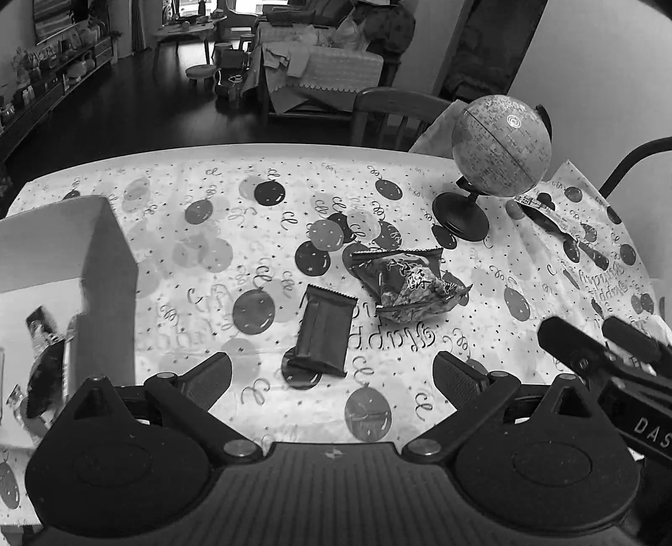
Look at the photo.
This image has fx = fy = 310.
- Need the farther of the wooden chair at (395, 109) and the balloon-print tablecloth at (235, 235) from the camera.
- the wooden chair
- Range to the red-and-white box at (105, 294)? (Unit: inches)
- about 8.1 inches
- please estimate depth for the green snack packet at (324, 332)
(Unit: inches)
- about 11.5 inches
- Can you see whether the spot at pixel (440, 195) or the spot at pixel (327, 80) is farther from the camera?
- the spot at pixel (327, 80)
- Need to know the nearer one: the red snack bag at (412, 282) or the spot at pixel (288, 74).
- the red snack bag at (412, 282)
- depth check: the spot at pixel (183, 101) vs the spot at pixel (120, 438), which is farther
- the spot at pixel (183, 101)
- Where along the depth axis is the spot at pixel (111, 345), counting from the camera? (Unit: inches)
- about 7.9 inches
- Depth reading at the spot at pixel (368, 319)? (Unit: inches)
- about 12.5 inches
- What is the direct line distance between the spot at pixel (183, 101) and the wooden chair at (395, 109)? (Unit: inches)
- about 82.0 inches
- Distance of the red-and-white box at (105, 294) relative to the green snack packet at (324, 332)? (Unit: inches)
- about 7.8 inches
